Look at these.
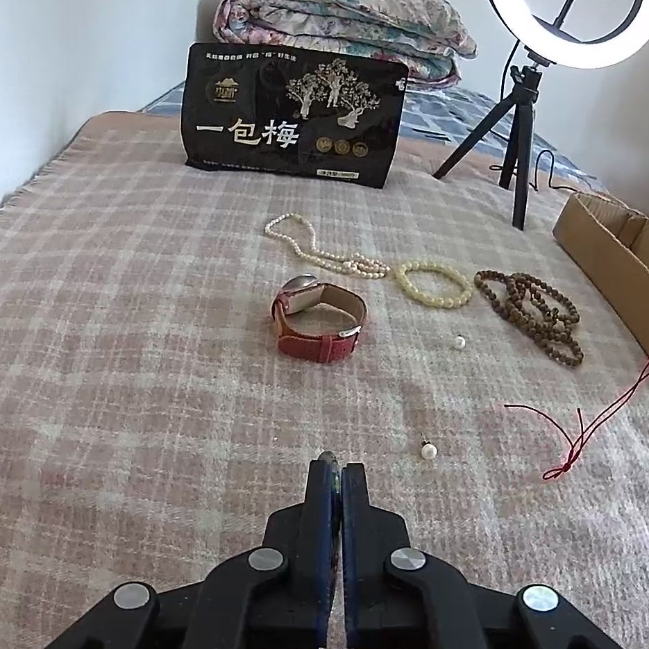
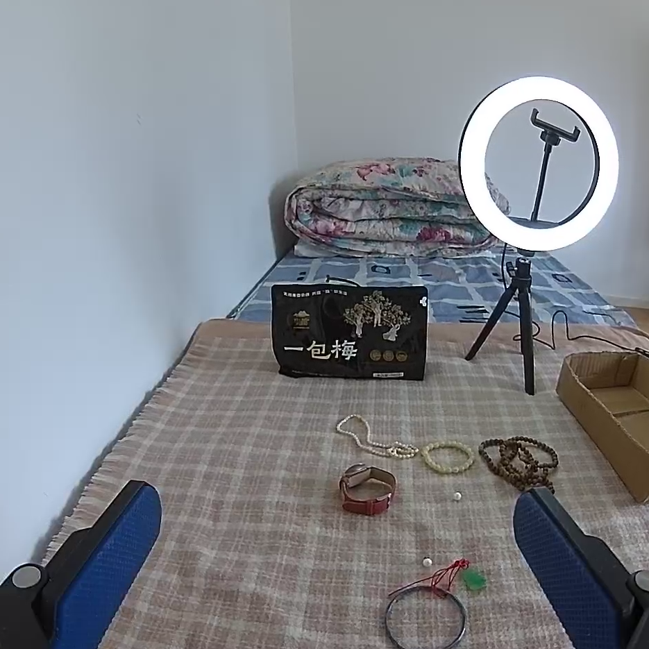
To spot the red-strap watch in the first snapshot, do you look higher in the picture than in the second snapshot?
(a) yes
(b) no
a
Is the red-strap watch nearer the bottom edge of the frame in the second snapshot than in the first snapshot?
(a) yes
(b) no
a
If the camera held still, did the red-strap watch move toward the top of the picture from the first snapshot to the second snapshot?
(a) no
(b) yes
a
